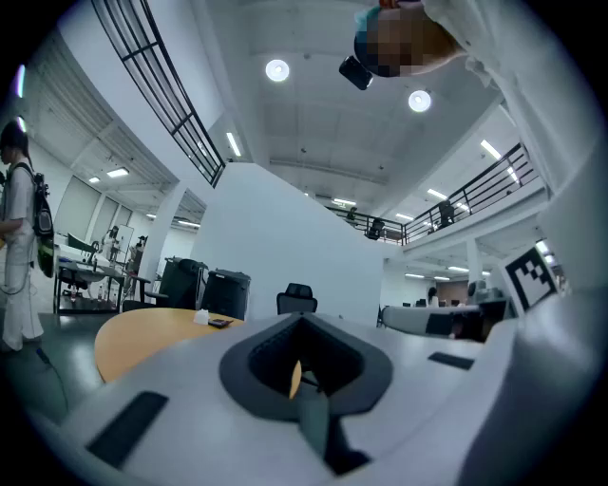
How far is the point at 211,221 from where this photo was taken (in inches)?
103.66

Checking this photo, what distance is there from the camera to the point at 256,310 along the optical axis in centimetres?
226.4

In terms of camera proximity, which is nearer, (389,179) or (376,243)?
(376,243)

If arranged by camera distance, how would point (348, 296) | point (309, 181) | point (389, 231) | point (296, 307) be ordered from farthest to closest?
1. point (309, 181)
2. point (389, 231)
3. point (348, 296)
4. point (296, 307)

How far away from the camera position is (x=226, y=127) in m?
3.619

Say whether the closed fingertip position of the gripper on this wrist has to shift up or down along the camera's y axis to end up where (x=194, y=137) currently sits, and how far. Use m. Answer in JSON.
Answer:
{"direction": "up", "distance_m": 2.112}

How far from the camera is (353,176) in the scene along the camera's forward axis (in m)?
5.830

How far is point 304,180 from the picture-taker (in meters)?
6.832

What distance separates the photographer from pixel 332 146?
474.8cm

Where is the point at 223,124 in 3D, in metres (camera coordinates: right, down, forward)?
(-2.591, -3.852, 3.501)

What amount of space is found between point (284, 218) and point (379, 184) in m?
5.535

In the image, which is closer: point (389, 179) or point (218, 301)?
point (218, 301)

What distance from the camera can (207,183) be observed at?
2563 mm

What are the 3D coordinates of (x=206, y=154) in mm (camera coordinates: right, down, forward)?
(-2229, -2052, 2612)

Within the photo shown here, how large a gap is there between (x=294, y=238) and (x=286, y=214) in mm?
539

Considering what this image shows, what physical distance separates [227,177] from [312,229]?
2345mm

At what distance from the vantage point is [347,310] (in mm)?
2390

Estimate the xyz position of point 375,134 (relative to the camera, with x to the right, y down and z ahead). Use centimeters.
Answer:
(242.9, -368.7, 385.2)

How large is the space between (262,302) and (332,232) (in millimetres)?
1826

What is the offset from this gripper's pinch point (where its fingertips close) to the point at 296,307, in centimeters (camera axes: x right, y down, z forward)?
(-8.9, 71.0, 151.2)

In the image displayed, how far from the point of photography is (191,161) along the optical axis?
1.968 m

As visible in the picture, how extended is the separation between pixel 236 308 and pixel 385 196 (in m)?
7.631

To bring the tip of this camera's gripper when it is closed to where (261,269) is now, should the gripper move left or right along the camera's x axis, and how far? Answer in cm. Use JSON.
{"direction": "left", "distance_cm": 75.6}

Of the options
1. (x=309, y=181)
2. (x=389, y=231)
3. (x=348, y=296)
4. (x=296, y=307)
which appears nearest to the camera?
(x=296, y=307)

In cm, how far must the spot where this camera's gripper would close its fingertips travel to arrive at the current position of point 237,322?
109.4

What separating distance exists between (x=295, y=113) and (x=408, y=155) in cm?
432.7

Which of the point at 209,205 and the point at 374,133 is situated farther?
the point at 374,133
